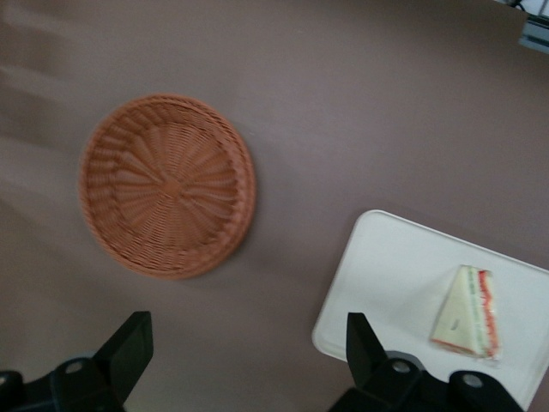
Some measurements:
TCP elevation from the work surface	41.0 centimetres
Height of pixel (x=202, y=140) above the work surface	1.8 centimetres
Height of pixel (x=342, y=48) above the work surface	0.0 centimetres
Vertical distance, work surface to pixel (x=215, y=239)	2.5 centimetres
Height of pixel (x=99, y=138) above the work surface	5.1 centimetres
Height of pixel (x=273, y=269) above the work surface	0.0 centimetres
